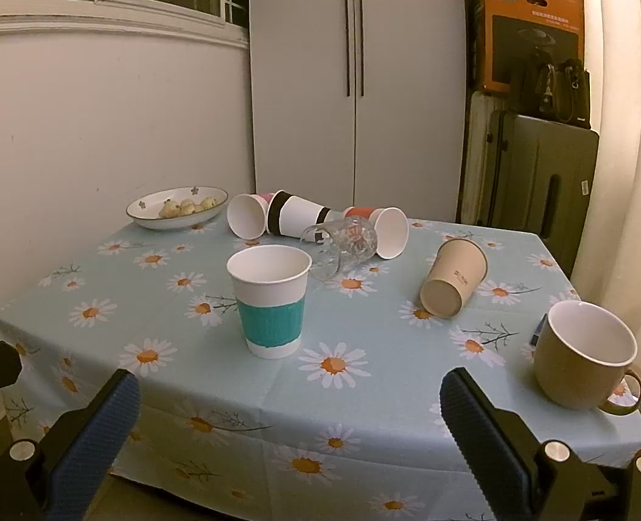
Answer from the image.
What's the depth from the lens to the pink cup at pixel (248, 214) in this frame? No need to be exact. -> 23 inches
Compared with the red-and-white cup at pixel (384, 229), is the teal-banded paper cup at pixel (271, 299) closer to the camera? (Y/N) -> Y
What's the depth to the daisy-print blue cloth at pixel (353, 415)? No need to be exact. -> 11 inches
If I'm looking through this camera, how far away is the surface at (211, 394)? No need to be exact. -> 12 inches
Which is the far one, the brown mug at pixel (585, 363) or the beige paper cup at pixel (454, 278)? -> The beige paper cup
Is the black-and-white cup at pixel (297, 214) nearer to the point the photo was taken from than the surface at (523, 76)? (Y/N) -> Y
